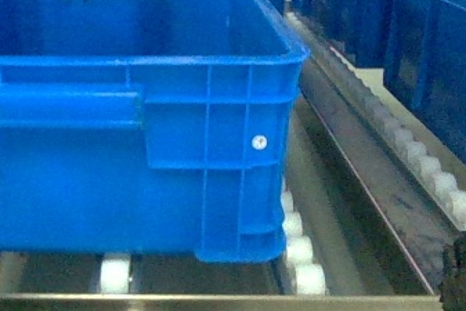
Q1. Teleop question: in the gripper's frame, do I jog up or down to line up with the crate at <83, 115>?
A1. Down.

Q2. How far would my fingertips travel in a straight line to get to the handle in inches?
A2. ~11.0 inches.

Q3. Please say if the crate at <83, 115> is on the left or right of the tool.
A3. Left.

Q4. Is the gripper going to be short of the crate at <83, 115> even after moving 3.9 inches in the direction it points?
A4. Yes.

